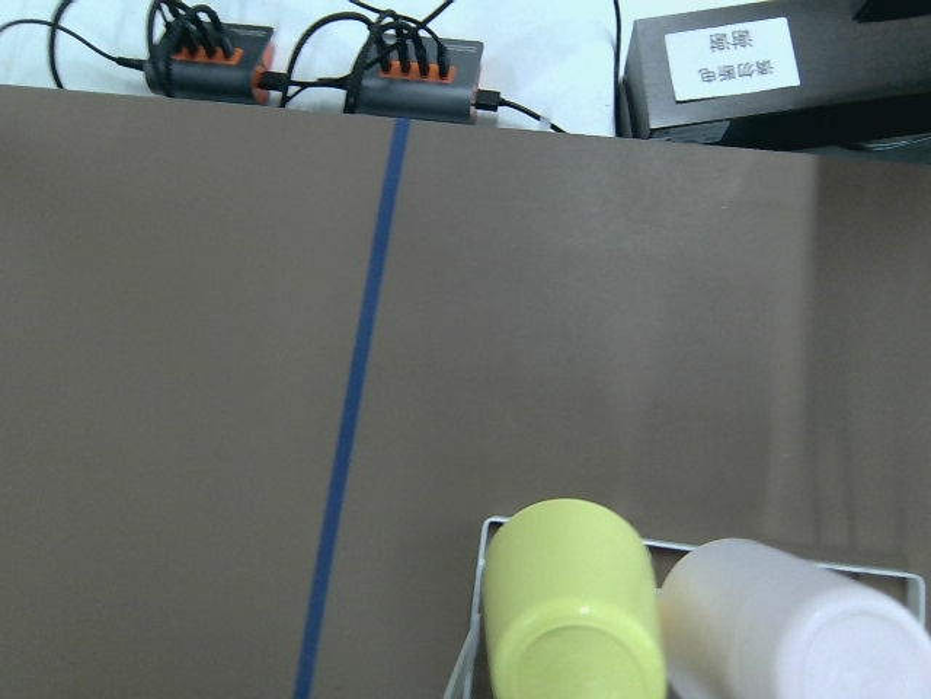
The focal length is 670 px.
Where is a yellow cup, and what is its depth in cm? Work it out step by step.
Pixel: (570, 586)
Opposite edges: (485, 599), (655, 599)
Size in the image = 655 - 485 = 170 px
True size ~ 6.3 cm
Depth = focal length * true size / size in the image = 670 * 6.3 / 170 = 24.8 cm
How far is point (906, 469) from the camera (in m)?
0.365
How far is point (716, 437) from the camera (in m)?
0.378
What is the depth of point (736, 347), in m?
0.384
